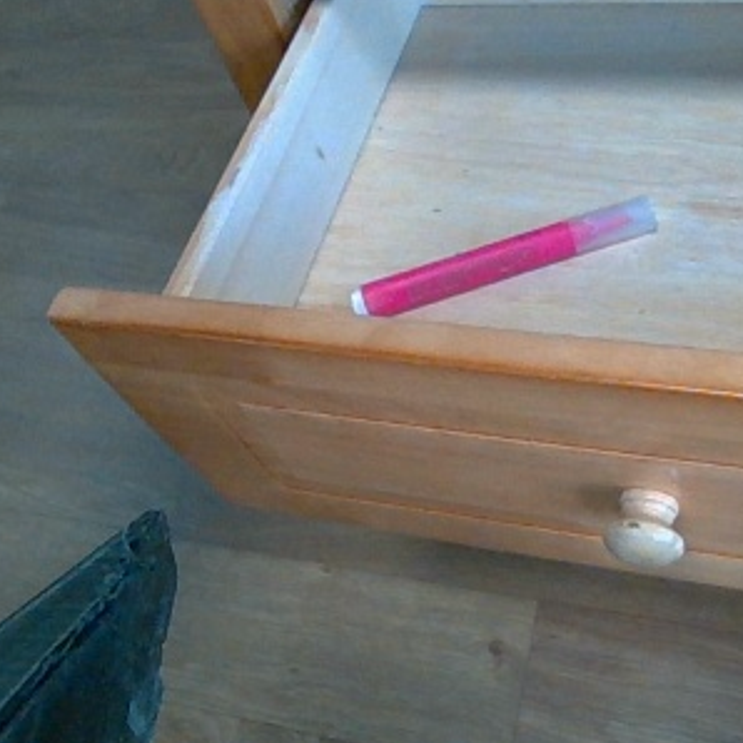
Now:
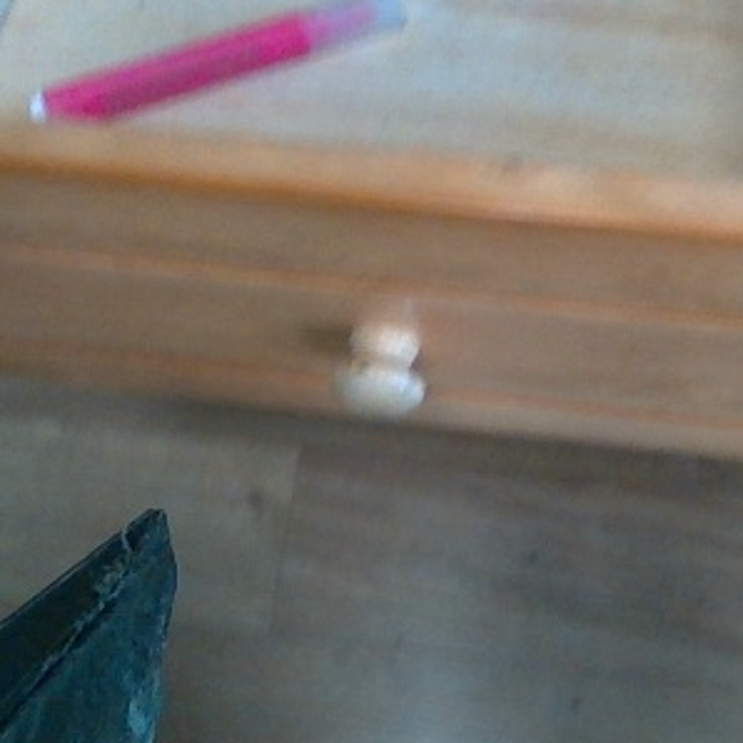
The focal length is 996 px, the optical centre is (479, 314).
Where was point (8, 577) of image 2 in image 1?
[274, 705]
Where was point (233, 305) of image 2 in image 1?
[523, 467]
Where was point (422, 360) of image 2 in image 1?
[682, 520]
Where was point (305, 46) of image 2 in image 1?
[573, 249]
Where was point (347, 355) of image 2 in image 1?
[618, 513]
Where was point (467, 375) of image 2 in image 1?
[721, 535]
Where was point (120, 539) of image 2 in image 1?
on the gripper
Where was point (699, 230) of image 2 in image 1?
out of view
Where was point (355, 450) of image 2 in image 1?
[589, 607]
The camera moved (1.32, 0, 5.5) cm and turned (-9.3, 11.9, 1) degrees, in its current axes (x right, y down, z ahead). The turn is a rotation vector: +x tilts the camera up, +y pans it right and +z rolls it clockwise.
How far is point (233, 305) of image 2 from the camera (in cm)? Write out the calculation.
Match in image 1: (523, 467)
Lens distortion: small
Without the rotation = (523, 467) rotated by (9.3, -11.9, -1) degrees = (316, 305)
Disparity in x = 316 − 233 = 83 px
Pixels from centre = 316 − 479 = -163 px
Depth = (focal length × move right − pixels from centre × move ahead) ÷ disparity = (996 × 1.32 − (-163) × 5.5) ÷ 83 = (1314.72 − (-896.5)) ÷ 83 = 2211.22 ÷ 83 = 26.6 cm
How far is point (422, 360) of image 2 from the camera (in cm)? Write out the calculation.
Match in image 1: (682, 520)
Lens distortion: small
Without the rotation = (682, 520) rotated by (9.3, -11.9, -1) degrees = (472, 351)
Disparity in x = 472 − 422 = 50 px
Pixels from centre = 472 − 479 = -7 px
Depth = (focal length × move right − pixels from centre × move ahead) ÷ disparity = (996 × 1.32 − (-7) × 5.5) ÷ 50 = (1314.72 − (-38.5)) ÷ 50 = 1353.22 ÷ 50 = 27.1 cm
